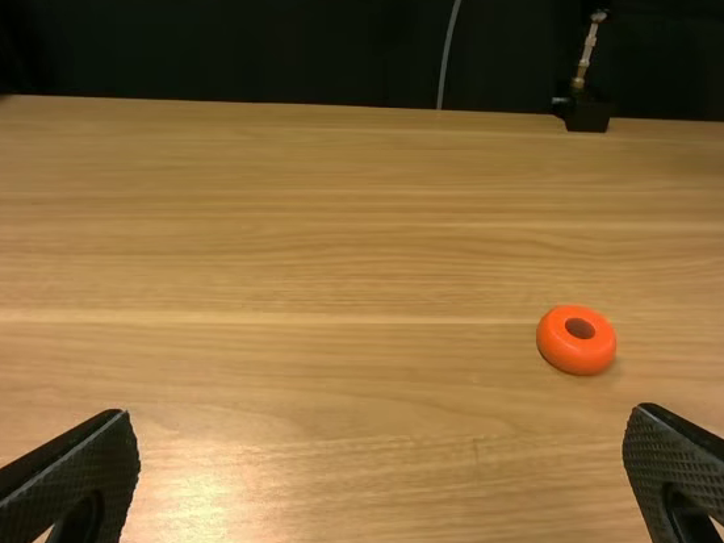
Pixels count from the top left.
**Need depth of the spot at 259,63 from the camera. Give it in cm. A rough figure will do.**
64cm

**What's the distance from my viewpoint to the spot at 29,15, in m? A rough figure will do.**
0.59m

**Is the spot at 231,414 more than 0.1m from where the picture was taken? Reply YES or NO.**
YES

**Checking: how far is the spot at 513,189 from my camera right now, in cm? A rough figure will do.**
45cm

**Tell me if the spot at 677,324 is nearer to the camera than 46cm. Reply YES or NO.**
YES

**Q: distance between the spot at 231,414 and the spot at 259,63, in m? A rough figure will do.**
0.51m

